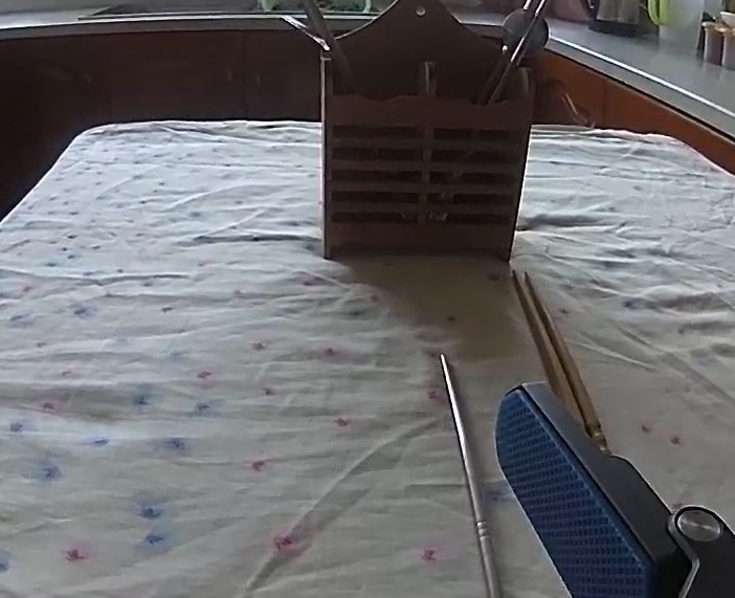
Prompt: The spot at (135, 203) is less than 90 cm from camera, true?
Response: Yes.

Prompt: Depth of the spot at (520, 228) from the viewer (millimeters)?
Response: Estimated at 529 mm.

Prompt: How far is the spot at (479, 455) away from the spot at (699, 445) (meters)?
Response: I'd say 0.123 m.

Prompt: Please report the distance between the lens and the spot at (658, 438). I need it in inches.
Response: It's about 12.0 in away.

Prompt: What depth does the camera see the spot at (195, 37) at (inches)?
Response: The depth is 56.1 in.

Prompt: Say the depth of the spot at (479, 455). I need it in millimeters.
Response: 294 mm or so.

